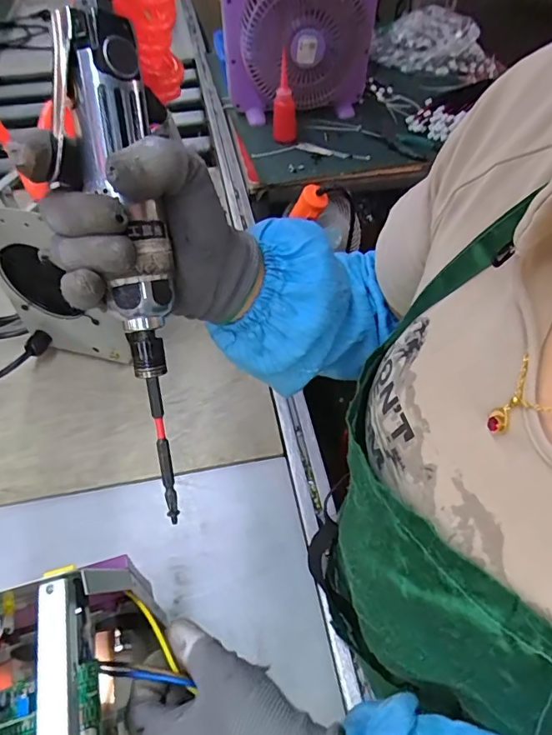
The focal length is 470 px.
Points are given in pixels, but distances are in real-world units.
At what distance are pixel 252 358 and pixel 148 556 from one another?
0.968 feet

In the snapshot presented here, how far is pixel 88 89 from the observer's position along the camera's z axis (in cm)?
22.4

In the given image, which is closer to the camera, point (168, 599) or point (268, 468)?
point (168, 599)

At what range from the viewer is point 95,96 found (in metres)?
0.225

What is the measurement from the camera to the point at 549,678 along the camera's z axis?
18.5 cm

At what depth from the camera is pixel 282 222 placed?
0.338 meters

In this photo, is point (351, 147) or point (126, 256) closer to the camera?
point (126, 256)

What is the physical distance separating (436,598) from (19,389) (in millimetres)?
618

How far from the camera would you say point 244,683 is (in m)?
0.277

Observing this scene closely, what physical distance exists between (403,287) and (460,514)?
0.508 ft

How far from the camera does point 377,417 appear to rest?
0.282 m

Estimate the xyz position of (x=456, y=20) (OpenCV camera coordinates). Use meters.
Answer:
(0.463, -0.891, 1.213)

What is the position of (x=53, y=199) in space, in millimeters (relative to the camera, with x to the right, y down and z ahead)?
(-108, -82, 230)

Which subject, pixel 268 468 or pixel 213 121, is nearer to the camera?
pixel 268 468

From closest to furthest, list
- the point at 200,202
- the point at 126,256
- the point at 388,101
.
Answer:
the point at 126,256 < the point at 200,202 < the point at 388,101

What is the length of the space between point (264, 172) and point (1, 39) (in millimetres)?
1371

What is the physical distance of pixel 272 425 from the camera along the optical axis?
0.608 m

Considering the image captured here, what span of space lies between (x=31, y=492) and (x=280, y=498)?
0.293 m

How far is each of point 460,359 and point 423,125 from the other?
95.0 centimetres

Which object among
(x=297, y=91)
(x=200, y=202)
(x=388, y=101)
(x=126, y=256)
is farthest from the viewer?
(x=388, y=101)

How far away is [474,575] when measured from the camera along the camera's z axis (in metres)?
0.207

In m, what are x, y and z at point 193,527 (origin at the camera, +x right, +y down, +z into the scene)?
(-0.092, 0.178, 0.524)

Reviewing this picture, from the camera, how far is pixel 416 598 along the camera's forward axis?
22.9 centimetres
